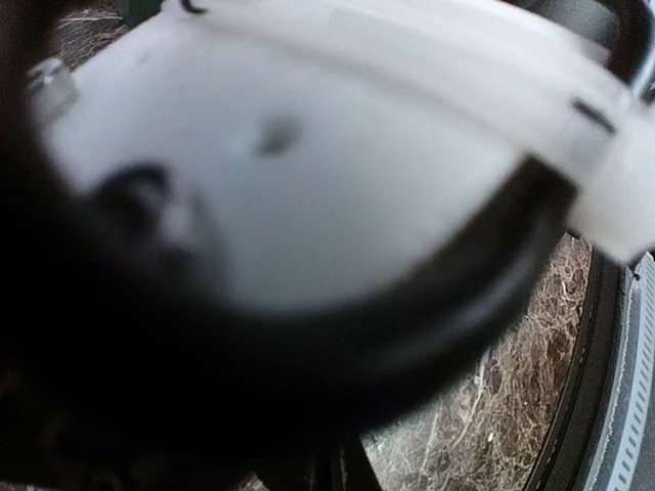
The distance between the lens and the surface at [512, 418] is 159 mm.
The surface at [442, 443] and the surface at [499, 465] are 43 mm apart.
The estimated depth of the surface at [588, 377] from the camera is 187 mm.
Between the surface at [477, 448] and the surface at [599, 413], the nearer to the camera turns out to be the surface at [477, 448].
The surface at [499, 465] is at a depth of 145 mm.
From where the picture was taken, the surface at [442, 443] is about 144 mm away.
